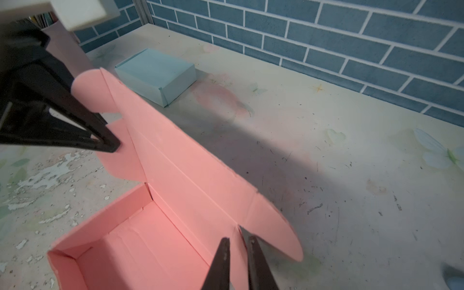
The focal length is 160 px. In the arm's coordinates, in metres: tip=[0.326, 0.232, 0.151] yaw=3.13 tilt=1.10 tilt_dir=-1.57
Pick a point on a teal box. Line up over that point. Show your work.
Teal box: at (158, 76)
Where the gripper would land: (235, 249)
Error right in the picture ≈ -0.168 m
Error up in the picture ≈ 0.321 m
Picture right, in the arm's axes = (cos(yaw), sin(yaw)) = (cos(3.13), sin(3.13)) = (-1.000, 0.012)
Picture up, in the arm's axes = (-sin(yaw), cos(yaw)) = (-0.012, -1.000)
Move = error right × picture right + error up × picture up = -0.168 × (-1.000, 0.012) + 0.321 × (-0.012, -1.000) = (0.164, -0.323) m
Goal = tip + move = (0.326, 0.232) + (0.164, -0.323) = (0.490, -0.091) m
Length of the move = √(0.164² + (-0.323)²) = 0.362 m
Lined up to begin with (within 0.02 m)? 0.362 ≥ 0.02, so no
